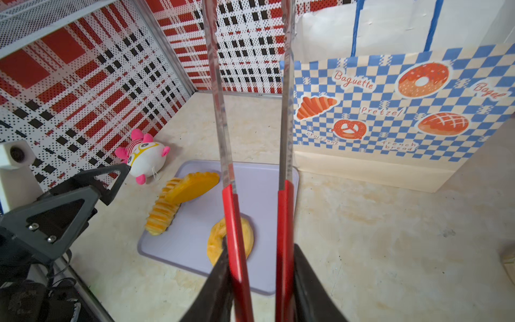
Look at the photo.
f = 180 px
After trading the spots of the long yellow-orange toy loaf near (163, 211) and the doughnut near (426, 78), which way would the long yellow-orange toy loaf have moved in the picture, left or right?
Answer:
Right
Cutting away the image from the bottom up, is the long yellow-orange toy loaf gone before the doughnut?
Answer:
Yes
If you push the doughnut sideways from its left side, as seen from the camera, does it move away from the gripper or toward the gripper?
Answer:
Away from the gripper
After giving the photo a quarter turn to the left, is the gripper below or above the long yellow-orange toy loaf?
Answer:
Above
